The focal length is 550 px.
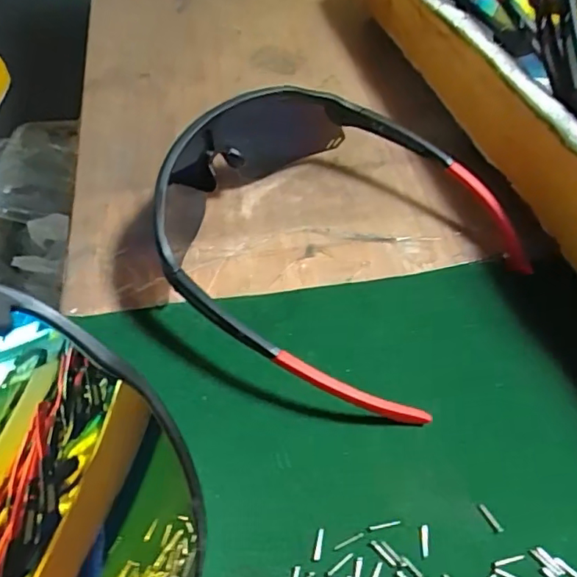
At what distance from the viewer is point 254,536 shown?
8.54 inches

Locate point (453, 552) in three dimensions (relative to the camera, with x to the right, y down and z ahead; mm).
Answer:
(64, 101, 210)

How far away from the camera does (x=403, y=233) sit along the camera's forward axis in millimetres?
309

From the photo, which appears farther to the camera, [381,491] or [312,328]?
[312,328]

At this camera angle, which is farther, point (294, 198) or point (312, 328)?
point (294, 198)

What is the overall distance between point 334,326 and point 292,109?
12.9 centimetres

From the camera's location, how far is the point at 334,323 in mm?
275

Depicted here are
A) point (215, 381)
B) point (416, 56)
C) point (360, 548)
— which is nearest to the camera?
point (360, 548)

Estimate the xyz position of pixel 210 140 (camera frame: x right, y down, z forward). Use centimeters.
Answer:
(-4.1, -7.8, 29.1)

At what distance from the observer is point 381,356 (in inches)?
10.45

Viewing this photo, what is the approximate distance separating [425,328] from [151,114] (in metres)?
0.243

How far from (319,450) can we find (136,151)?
229 millimetres

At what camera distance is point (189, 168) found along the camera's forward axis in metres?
0.296

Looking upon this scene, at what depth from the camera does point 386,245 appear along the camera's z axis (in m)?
0.306

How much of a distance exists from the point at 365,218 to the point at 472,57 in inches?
4.36

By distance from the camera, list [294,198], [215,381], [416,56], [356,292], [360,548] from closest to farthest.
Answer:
[360,548] → [215,381] → [356,292] → [294,198] → [416,56]

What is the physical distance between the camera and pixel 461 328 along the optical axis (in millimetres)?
272

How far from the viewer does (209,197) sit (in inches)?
13.04

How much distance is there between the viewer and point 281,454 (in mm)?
238

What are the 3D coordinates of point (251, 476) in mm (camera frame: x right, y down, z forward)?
(-16, 80, 233)

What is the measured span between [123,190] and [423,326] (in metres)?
0.196

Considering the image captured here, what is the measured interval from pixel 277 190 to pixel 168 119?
103 millimetres

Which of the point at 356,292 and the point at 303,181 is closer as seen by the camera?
the point at 356,292
